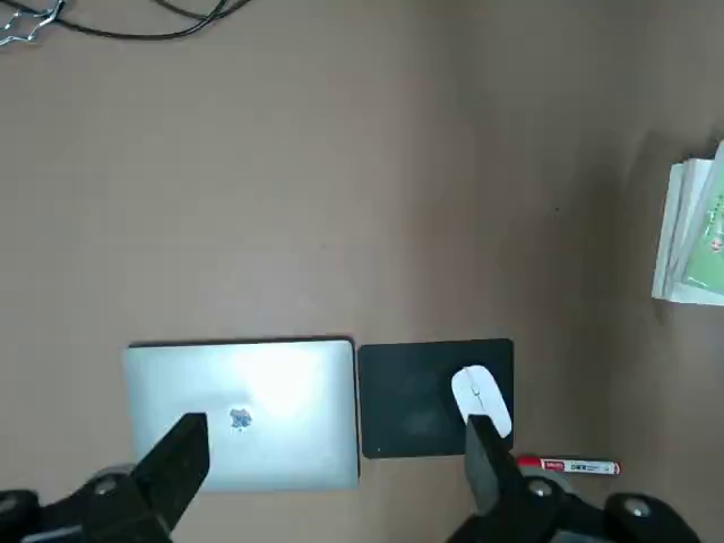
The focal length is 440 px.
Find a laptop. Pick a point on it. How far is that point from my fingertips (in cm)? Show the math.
Where the fingertips would meet: pixel (340, 420), depth ≈ 15.6 cm
Laptop: pixel (277, 402), depth ≈ 58.8 cm
Ahead = object depth - fingertip depth = 58.8 - 15.6 = 43.2 cm
Right of the fingertips ≈ -10.7 cm
Down from the fingertips ≈ 11.6 cm
Straight-line distance = √(ahead² + right² + down²) = √(43.2² + (-10.7)² + 11.6²) = 46.0 cm
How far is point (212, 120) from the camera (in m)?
0.546
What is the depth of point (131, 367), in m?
0.583
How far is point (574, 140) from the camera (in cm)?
54.9
